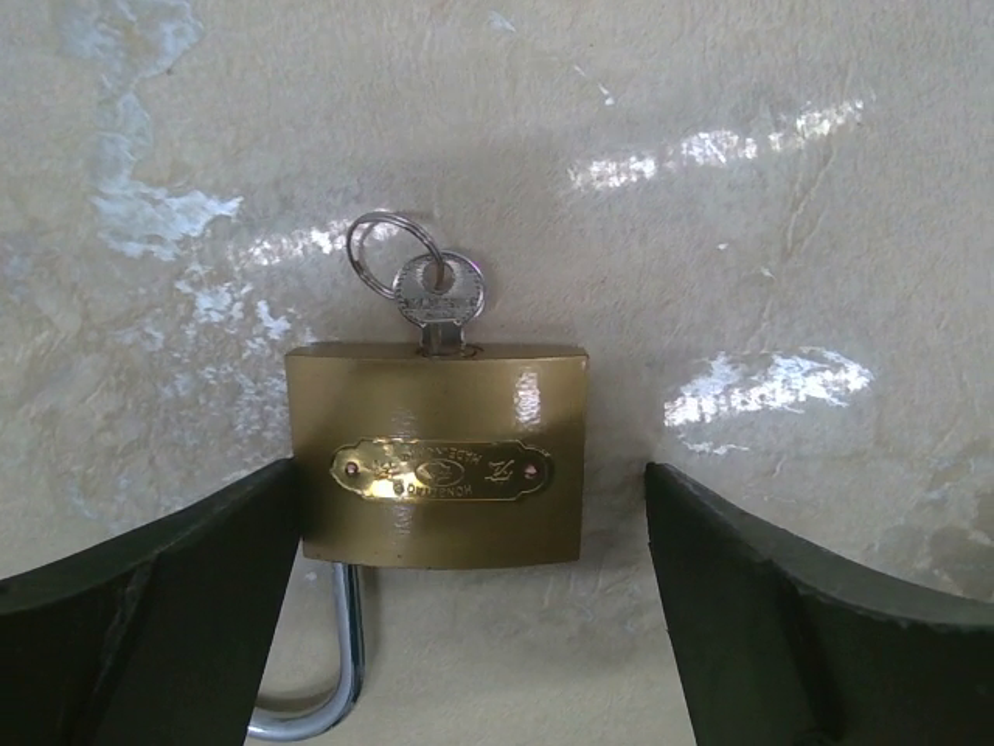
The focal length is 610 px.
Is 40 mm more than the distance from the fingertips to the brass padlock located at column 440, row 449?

yes

